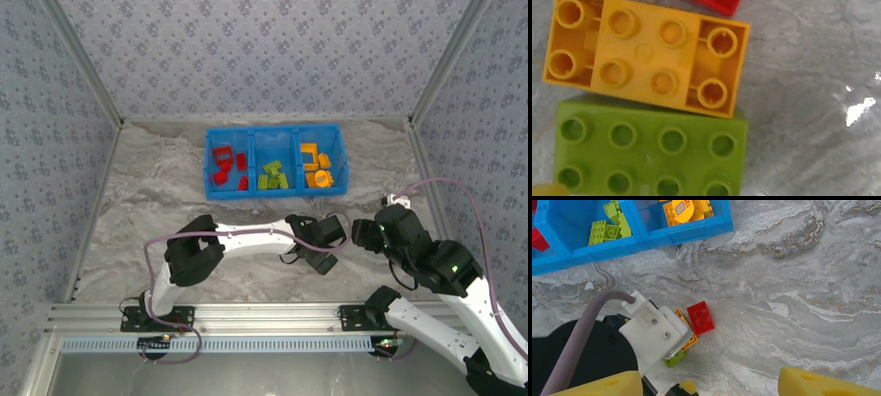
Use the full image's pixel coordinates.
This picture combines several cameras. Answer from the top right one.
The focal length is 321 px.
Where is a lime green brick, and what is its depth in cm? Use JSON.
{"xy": [649, 150], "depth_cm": 10.5}
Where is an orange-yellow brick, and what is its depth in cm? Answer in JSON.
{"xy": [648, 51], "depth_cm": 10.2}
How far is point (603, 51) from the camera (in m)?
0.102
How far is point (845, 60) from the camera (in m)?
0.122
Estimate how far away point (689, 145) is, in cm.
10.5
